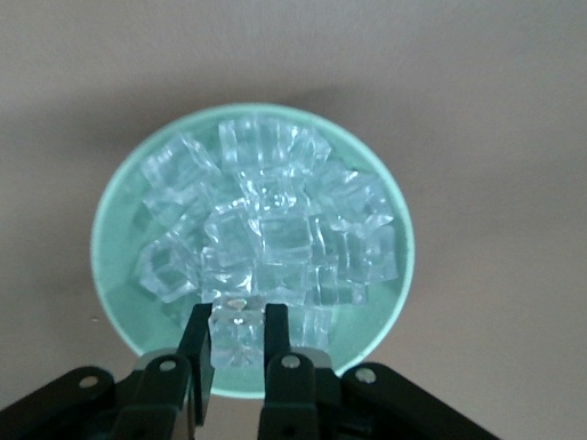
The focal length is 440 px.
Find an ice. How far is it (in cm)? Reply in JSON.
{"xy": [236, 319], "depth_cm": 15.5}
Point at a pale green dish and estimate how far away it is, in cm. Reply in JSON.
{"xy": [122, 229], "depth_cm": 19.2}
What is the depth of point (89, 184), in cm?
23.1
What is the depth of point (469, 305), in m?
0.253
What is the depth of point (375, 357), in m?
0.261
